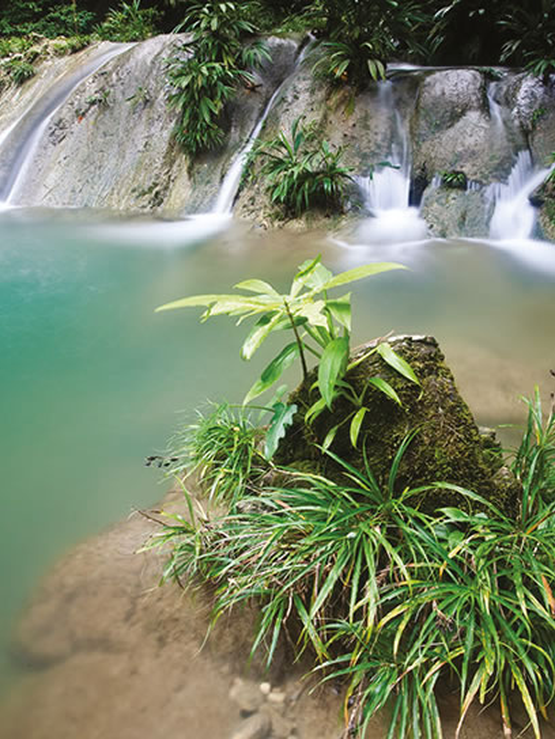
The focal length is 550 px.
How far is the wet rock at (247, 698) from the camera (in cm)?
169.4
